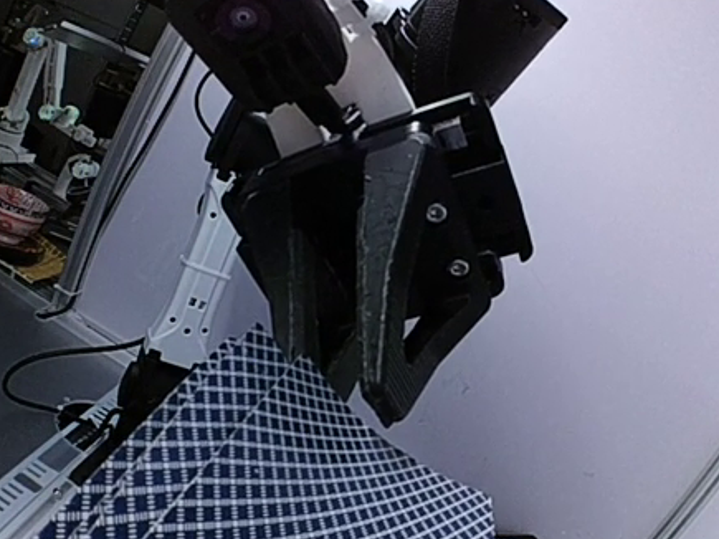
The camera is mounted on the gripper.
The front-to-back separation from the surface at (x=278, y=50) back to the surface at (x=622, y=344) is 58 cm.
The depth of the surface at (x=546, y=263) minus the depth of the surface at (x=235, y=25) comes out to 58 cm.
The surface at (x=443, y=5) is at a depth of 22 cm.
The camera is separated from the surface at (x=200, y=232) by 53 cm.
The straight-line distance between the surface at (x=278, y=50) and the surface at (x=546, y=263) is 64 cm.
The z-distance from the camera to the surface at (x=718, y=53) is 65 cm.
